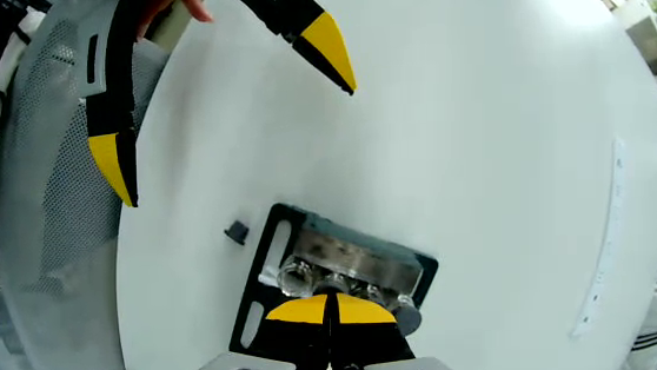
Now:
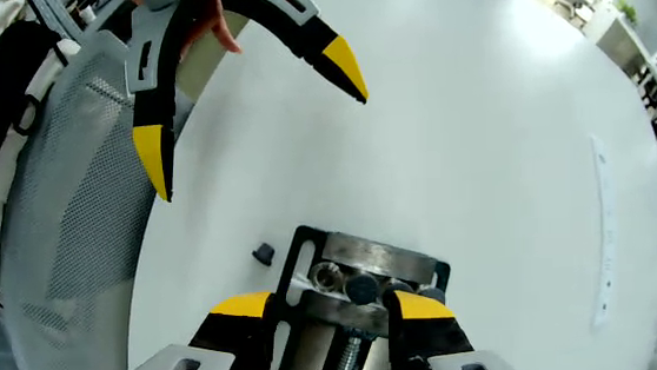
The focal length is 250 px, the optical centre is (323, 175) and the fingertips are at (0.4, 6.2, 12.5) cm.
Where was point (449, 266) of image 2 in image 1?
[437, 263]
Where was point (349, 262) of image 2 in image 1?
[322, 262]
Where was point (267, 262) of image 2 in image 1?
[241, 241]
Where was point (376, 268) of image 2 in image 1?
[351, 271]
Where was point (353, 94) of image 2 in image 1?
[339, 84]
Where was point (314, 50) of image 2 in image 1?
[293, 29]
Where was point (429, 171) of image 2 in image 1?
[430, 153]
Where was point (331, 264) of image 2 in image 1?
[301, 264]
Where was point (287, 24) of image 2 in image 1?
out of view
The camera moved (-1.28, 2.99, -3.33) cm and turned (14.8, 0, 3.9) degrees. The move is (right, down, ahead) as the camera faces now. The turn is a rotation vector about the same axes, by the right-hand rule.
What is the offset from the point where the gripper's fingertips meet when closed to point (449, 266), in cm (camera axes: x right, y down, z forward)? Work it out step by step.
Same point in image 1: (437, 263)
Lens distortion: large, but it has little effect on this depth
With the camera's turn undone = (437, 263) rotated by (-14.8, 0, -3.9) degrees = (461, 335)
Parallax in y = 335 - 266 = 69 px
Pixels from centre = 335 - 175 = 160 px
Depth = (focal length * move down - pixels from centre * move ahead) / parallax = (250 * 2.99 - 160 * (-3.33)) / 69 = (747.5 - (-532.8)) / 69 = 1280.3 / 69 = 18.6 cm
Right of the camera ≈ 10.8 cm
Down from the camera ≈ 7.8 cm
From the fingertips = (right, down, depth) - fingertips = (10.8, 7.8, 18.6) - (0.4, 6.2, 12.5) = (10.4, 1.6, 6.1) cm
Between the fingers? no
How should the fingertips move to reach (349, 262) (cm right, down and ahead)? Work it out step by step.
Same point in image 1: (322, 262)
Lens distortion: small
With the camera's turn undone = (322, 262) rotated by (-14.8, 0, -3.9) degrees = (331, 343)
Parallax in y = 343 - 262 = 81 px
Pixels from centre = 343 - 175 = 168 px
Depth = (focal length * move down - pixels from centre * move ahead) / parallax = (250 * 2.99 - 168 * (-3.33)) / 81 = (747.5 - (-559.44)) / 81 = 1306.94 / 81 = 16.1 cm
Right of the camera ≈ 1.7 cm
Down from the camera ≈ 5.8 cm
From the fingertips = (right, down, depth) - fingertips = (1.7, 5.8, 16.1) - (0.4, 6.2, 12.5) = (1.3, -0.4, 3.6) cm
Between the fingers? no
